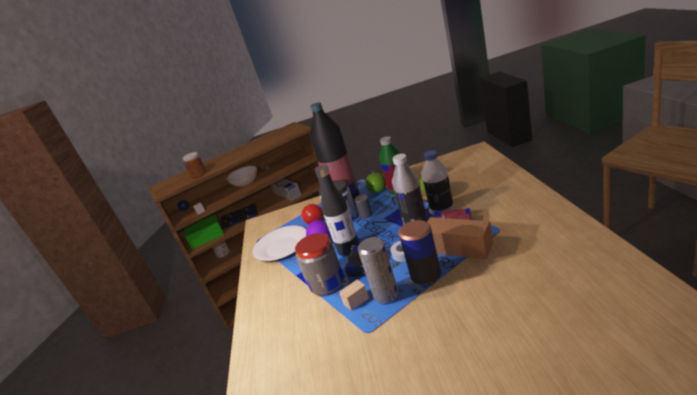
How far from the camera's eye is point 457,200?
1147 mm

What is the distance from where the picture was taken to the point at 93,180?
7.885 feet

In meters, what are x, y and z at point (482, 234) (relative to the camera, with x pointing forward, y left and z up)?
(0.887, -0.275, -0.077)

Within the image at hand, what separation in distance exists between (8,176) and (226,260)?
1.12 meters

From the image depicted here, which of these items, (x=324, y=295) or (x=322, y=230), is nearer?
(x=324, y=295)

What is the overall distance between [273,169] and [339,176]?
1.21 m

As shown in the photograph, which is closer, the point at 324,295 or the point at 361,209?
the point at 324,295

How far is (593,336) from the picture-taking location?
0.69m

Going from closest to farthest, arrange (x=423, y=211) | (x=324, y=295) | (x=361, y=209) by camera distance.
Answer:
(x=324, y=295)
(x=423, y=211)
(x=361, y=209)

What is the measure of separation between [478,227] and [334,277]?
32.5 cm

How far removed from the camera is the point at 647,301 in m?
0.71

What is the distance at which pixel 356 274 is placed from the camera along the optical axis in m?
0.98

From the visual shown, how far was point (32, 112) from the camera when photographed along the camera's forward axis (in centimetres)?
207.4

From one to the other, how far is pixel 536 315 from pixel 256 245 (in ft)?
2.41

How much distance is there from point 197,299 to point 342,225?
6.539 feet

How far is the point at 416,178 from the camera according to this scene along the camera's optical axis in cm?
101.0

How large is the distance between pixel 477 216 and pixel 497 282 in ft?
0.80

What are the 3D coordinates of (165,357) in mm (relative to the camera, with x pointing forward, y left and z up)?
(2304, 973, -850)

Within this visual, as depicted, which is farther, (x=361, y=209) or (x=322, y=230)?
(x=361, y=209)

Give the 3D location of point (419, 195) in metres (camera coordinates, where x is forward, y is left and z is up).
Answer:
(1.027, -0.169, 0.005)

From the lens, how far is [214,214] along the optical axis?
2383 mm

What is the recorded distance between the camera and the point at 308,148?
2420 millimetres

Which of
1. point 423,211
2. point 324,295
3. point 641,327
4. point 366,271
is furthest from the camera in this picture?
point 423,211
